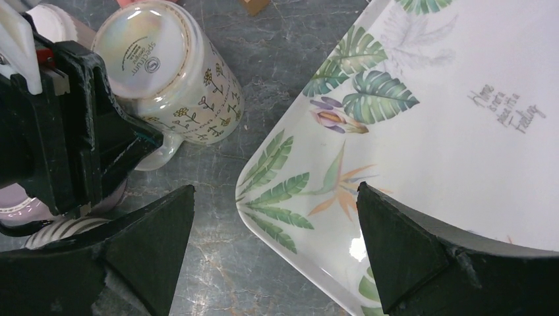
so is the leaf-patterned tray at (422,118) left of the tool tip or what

no

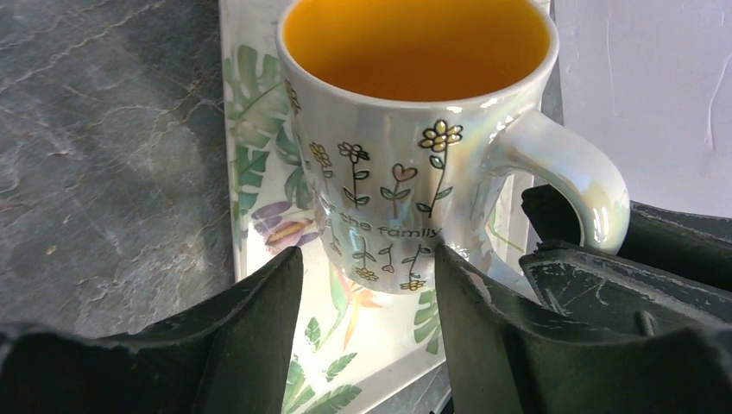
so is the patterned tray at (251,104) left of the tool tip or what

yes

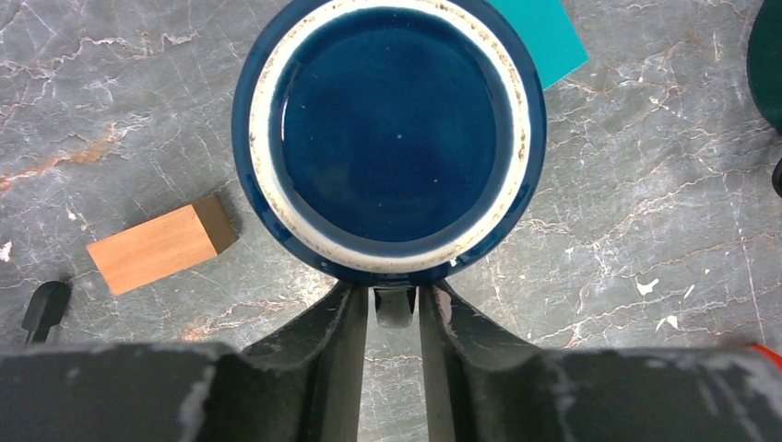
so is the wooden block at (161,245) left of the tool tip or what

yes

